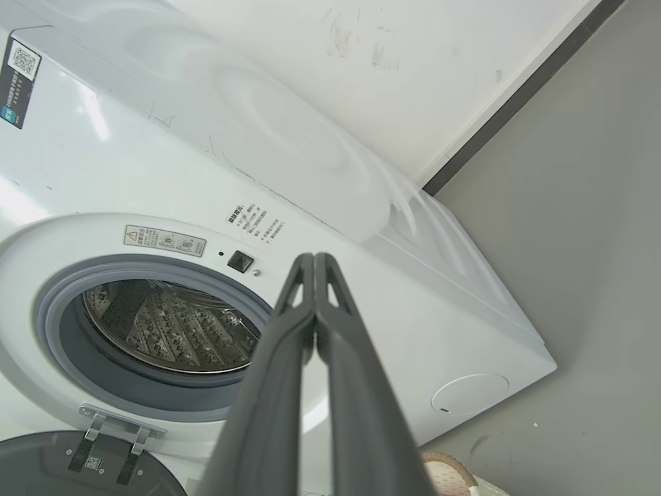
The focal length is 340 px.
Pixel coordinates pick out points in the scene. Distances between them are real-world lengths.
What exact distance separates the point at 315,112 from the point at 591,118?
21.67 inches

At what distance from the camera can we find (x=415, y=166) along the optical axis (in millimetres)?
968

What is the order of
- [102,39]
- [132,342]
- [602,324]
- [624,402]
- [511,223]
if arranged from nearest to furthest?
1. [102,39]
2. [624,402]
3. [602,324]
4. [132,342]
5. [511,223]

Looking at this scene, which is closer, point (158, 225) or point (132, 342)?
point (158, 225)

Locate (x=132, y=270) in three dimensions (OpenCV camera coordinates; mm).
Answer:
(-221, 25, 367)

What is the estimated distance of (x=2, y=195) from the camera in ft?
0.951

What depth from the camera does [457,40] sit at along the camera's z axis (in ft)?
2.569

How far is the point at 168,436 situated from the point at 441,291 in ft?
1.734

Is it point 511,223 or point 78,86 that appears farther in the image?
point 511,223

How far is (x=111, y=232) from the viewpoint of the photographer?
0.337 meters

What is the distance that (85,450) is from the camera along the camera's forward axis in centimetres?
49.2

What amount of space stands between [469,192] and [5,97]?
2.915ft

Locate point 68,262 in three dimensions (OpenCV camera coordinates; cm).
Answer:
(-29.0, 1.6, 35.6)

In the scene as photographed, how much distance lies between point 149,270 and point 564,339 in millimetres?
594

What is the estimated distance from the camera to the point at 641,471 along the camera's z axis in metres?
0.388

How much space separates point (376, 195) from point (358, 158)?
161mm

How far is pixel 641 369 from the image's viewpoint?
437 mm

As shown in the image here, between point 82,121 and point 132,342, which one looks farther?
point 132,342

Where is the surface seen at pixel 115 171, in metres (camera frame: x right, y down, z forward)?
(-0.186, -0.067, 0.281)

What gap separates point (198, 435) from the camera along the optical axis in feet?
1.912

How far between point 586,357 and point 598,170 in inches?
13.40

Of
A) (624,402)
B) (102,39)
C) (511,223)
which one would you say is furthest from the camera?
(511,223)

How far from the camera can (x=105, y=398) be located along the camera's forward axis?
50.6cm
